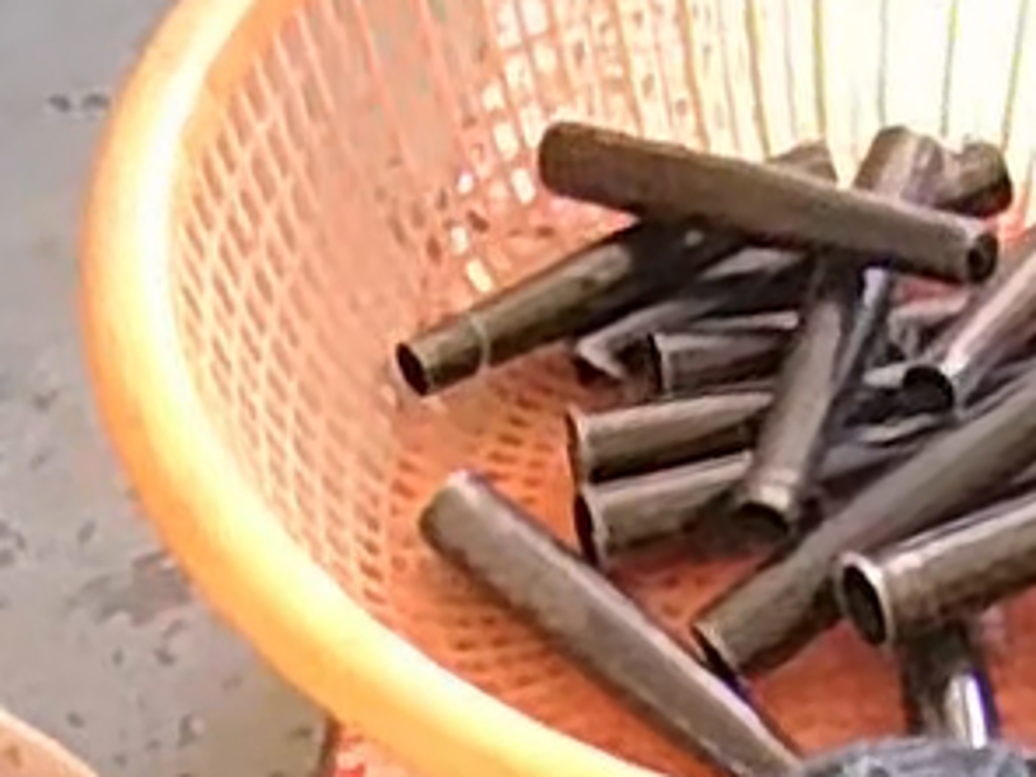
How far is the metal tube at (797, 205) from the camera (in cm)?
61.9
